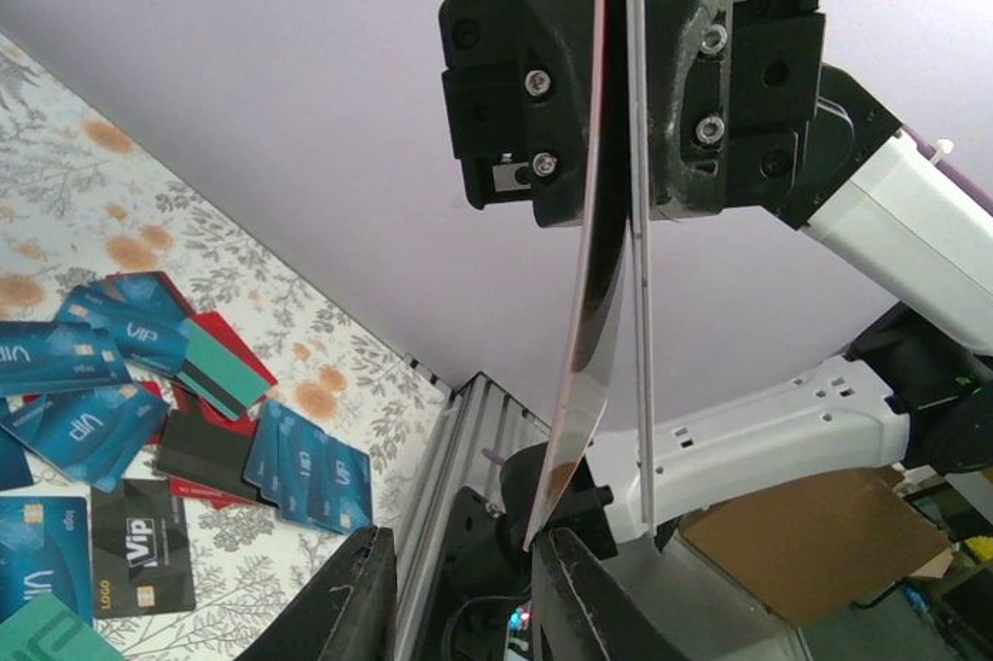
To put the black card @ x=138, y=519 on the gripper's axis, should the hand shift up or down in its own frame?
Down.

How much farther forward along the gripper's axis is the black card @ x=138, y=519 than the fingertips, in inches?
About 8.2 inches.

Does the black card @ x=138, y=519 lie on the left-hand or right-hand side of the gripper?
Left.

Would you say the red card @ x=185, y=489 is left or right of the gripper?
Left.

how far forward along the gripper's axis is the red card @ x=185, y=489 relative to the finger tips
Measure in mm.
About 242 millimetres.

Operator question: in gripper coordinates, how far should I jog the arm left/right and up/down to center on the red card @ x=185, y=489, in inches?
Left by 7.0 inches / down by 7.2 inches.

